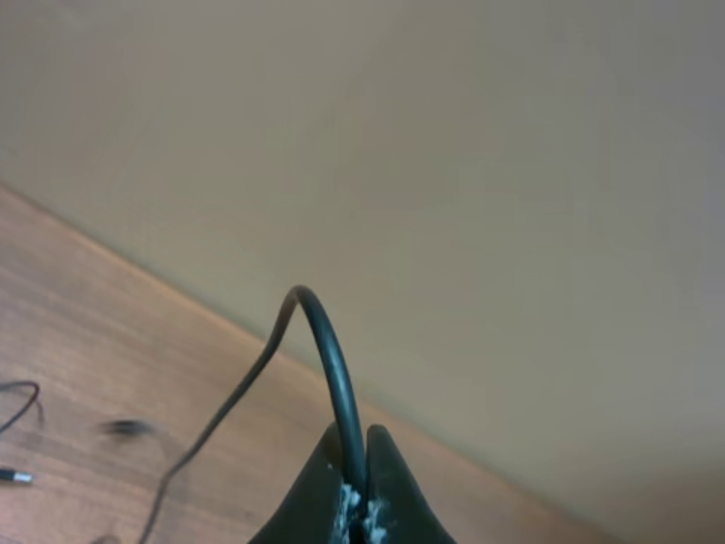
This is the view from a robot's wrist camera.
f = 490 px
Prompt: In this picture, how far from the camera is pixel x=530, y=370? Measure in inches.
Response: 27.0 in.

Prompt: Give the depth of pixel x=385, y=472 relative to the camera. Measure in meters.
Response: 0.071 m.

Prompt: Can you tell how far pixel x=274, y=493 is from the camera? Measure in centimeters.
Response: 55.1 cm.

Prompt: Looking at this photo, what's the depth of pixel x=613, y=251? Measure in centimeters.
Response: 55.9 cm.

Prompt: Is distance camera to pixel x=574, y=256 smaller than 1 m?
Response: Yes.

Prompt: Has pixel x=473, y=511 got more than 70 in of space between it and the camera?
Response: No.

